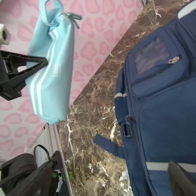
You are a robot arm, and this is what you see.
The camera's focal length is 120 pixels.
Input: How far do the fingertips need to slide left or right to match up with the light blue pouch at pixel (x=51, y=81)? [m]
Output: Estimate: 0.112 meters to the left.
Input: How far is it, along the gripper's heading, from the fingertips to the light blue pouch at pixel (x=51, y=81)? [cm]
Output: The light blue pouch at pixel (x=51, y=81): 16.4 centimeters.
